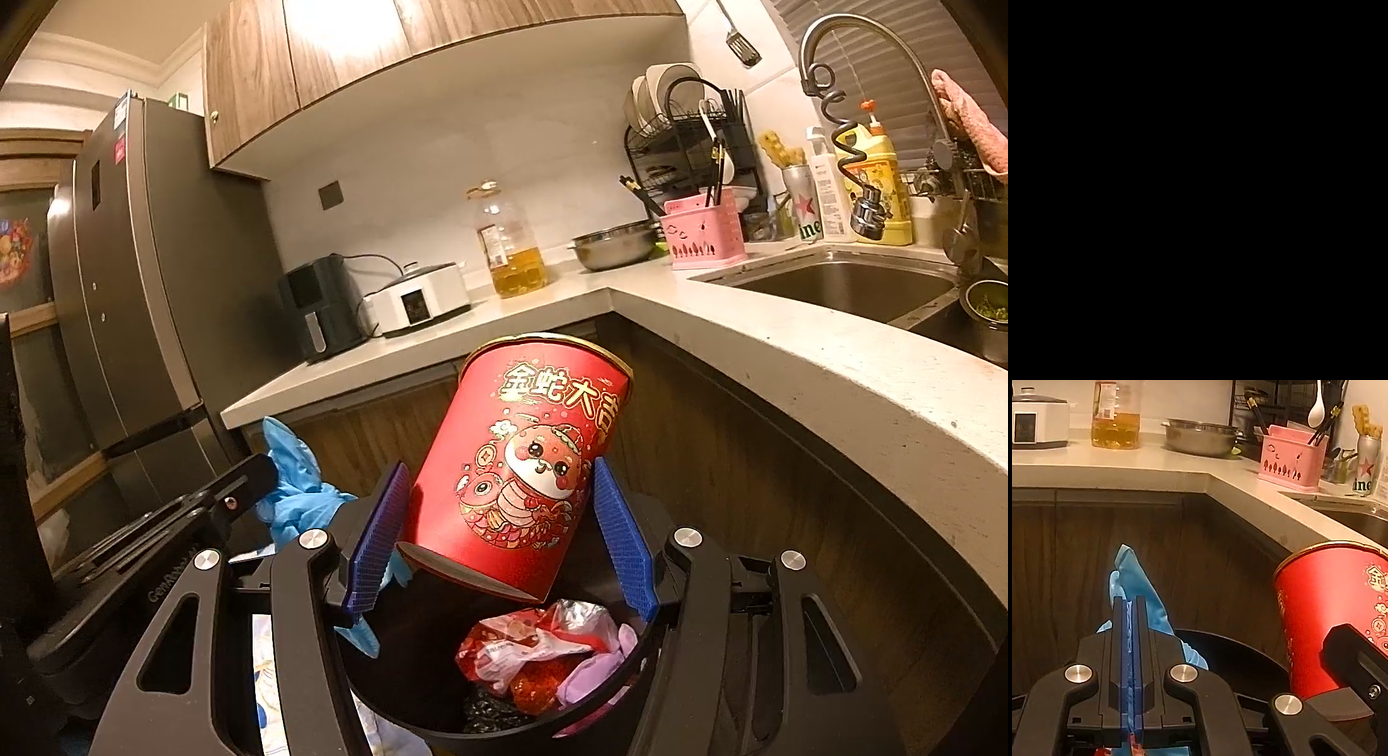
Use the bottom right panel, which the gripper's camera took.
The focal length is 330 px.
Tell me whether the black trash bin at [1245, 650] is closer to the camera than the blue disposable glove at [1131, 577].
no
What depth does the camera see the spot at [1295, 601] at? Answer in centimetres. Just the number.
17.2
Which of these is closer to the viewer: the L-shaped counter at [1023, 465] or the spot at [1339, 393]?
L-shaped counter at [1023, 465]
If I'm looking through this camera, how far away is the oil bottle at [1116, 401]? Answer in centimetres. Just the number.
88.2
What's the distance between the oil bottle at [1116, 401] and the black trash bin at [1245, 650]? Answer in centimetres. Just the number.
85.2
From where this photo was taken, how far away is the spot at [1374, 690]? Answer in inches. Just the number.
4.1
